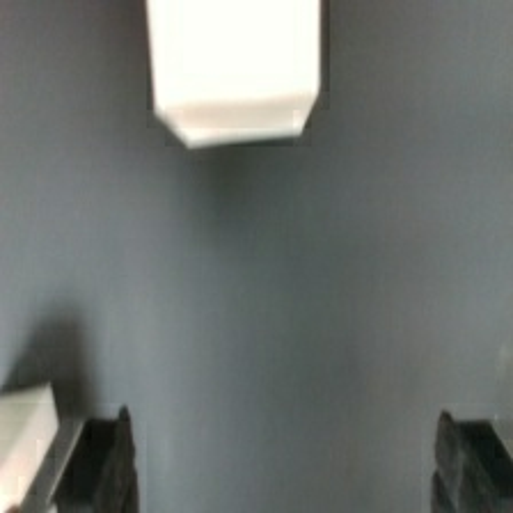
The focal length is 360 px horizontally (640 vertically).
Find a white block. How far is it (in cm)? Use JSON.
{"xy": [223, 69], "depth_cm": 7.6}
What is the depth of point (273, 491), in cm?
13.7
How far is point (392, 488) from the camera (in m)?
0.136
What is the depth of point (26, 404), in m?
0.126
